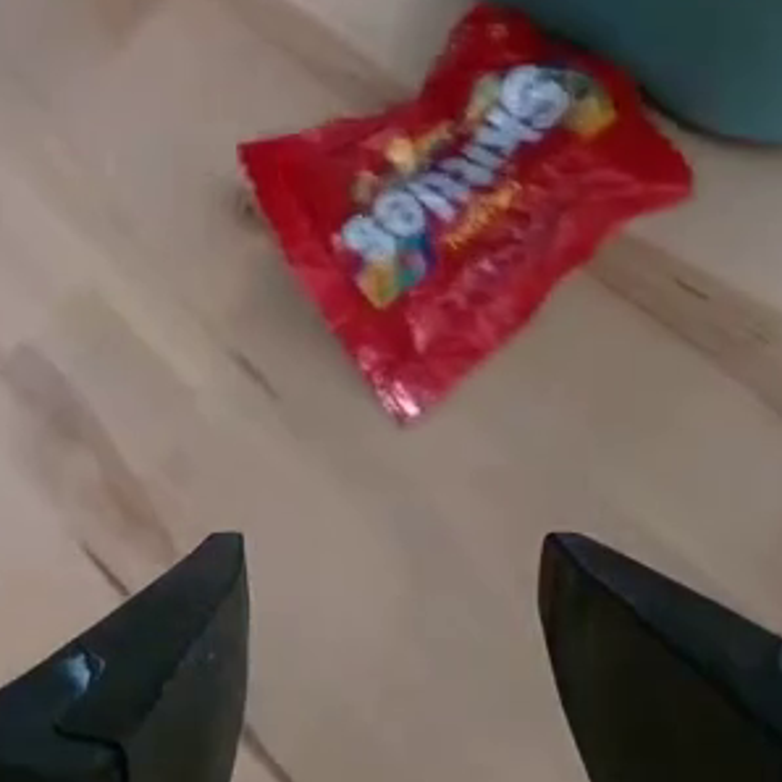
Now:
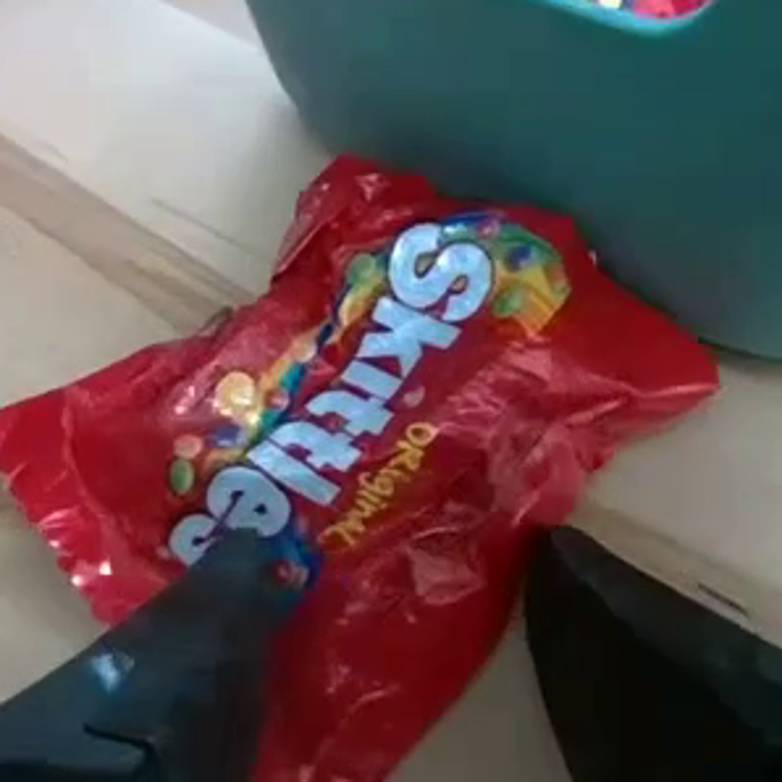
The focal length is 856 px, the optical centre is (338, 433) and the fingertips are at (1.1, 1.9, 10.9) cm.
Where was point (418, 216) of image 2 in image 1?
[525, 59]
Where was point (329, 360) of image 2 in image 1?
[458, 140]
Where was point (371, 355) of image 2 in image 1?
[485, 142]
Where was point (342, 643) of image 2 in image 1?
[441, 309]
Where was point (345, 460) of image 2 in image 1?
[463, 196]
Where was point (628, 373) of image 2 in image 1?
[639, 174]
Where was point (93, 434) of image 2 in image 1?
[302, 164]
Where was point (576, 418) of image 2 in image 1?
[604, 197]
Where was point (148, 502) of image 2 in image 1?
[334, 207]
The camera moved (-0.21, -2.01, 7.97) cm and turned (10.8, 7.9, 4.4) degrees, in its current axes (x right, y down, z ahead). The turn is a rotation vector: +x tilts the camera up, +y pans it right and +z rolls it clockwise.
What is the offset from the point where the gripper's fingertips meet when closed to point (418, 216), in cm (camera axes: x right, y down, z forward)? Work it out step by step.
Match in image 1: (525, 59)
Lens distortion: small
With the camera's turn undone = (525, 59) rotated by (-10.8, -7.9, -4.4) degrees = (376, 236)
Parallax in x = 376 − 418 = -42 px
Pixels from centre = 376 − 338 = 38 px
Depth = (focal length × move right − pixels from centre × move ahead) / parallax = (856 × (-0.21) − 38 × 7.97) / (-42) = (-179.76 − 302.86) / (-42) = -482.62 / (-42) = 11.5 cm
Right of the camera = (x − centre x) × depth / focal length = (418 − 338) × 11.5 / 856 = 1.1 cm
Down from the camera = (y − centre y) × depth / focal length = (216 − 433) × 11.5 / 856 = -2.9 cm
From the fingertips = (right, down, depth) − fingertips = (1.1, -2.9, 11.5) − (1.1, 1.9, 10.9) = (0.0, -4.8, 0.6) cm
Between the fingers? no
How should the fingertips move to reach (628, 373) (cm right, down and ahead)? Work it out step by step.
Match in image 1: (639, 174)
Lens distortion: small
With the camera's turn undone = (639, 174) rotated by (-10.8, -7.9, -4.4) degrees = (490, 332)
Parallax in x = 490 − 628 = -138 px
Pixels from centre = 490 − 338 = 152 px
Depth = (focal length × move right − pixels from centre × move ahead) / parallax = (856 × (-0.21) − 152 × 7.97) / (-138) = (-179.76 − 1211.44) / (-138) = -1391.2 / (-138) = 10.1 cm
Right of the camera = (x − centre x) × depth / focal length = (628 − 338) × 10.1 / 856 = 3.4 cm
Down from the camera = (y − centre y) × depth / focal length = (373 − 433) × 10.1 / 856 = -0.7 cm
From the fingertips = (right, down, depth) − fingertips = (3.4, -0.7, 10.1) − (1.1, 1.9, 10.9) = (2.3, -2.6, -0.8) cm
Between the fingers? no
